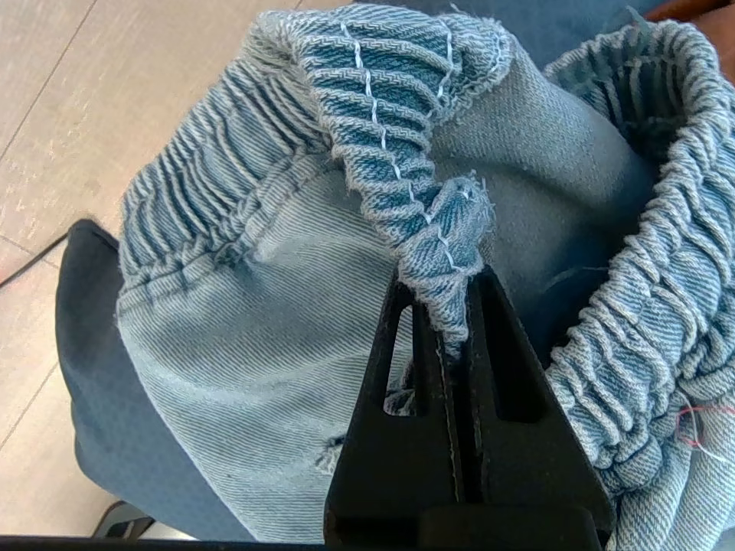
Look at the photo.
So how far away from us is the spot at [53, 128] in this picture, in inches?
around 31.8 inches
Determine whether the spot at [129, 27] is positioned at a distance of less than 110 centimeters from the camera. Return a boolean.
true
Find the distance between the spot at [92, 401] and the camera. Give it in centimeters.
around 27.6 centimeters
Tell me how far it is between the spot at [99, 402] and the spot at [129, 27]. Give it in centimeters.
around 71.2 centimeters
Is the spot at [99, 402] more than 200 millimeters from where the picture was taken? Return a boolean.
true
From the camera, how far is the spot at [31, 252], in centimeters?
around 84.1 centimeters
